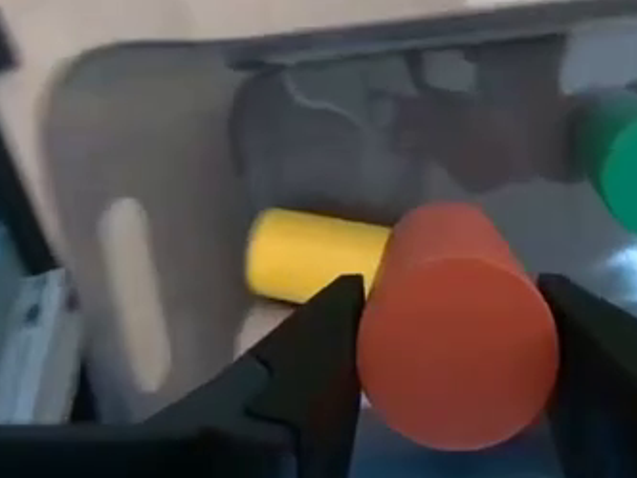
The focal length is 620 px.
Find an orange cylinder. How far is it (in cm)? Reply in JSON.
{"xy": [456, 337], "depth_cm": 8.5}
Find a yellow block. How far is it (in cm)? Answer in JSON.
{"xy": [307, 247], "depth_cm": 19.1}
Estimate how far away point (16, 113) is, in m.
0.243
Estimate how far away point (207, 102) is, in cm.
22.5
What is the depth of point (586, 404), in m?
0.081
